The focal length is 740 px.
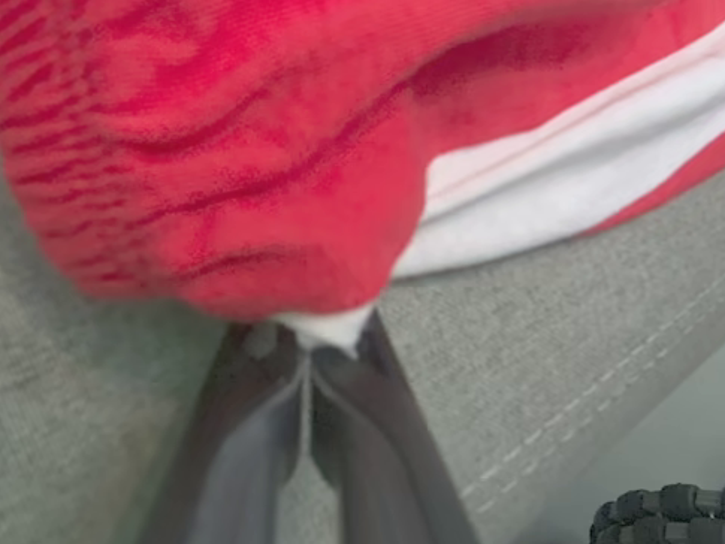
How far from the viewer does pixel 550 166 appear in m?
0.14

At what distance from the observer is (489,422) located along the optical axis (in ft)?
0.41

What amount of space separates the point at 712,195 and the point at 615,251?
4.3 cm

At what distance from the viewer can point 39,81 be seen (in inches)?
2.87

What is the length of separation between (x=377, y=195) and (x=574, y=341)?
0.07 metres

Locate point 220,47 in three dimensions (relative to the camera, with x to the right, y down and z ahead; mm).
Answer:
(-15, -23, 73)

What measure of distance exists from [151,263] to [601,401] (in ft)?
0.33

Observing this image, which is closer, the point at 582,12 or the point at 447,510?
the point at 447,510

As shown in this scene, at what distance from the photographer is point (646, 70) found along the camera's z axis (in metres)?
0.16

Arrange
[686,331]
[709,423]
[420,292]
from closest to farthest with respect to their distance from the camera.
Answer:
[420,292] → [686,331] → [709,423]

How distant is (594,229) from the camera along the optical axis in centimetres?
15.0

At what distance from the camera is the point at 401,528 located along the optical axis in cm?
6.7

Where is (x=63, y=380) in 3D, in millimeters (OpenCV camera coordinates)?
(-36, 13, 85)

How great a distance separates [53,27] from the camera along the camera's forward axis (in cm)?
7.1

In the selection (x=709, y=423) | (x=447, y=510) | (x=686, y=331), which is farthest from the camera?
(x=709, y=423)

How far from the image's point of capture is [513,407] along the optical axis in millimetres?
130

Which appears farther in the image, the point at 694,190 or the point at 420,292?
the point at 694,190

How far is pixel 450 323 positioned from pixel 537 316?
0.071 ft

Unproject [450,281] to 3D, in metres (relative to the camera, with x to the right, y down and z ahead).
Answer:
(0.015, 0.001, 0.124)

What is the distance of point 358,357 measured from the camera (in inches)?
3.32

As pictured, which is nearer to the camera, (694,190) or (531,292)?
(531,292)

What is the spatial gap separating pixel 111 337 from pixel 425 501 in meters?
0.04

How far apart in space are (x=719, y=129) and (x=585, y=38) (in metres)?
0.06
